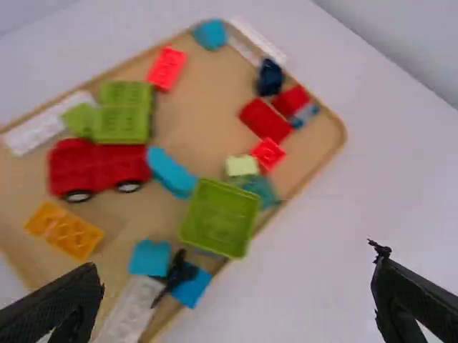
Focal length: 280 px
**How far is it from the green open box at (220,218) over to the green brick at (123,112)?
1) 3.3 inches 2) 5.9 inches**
2

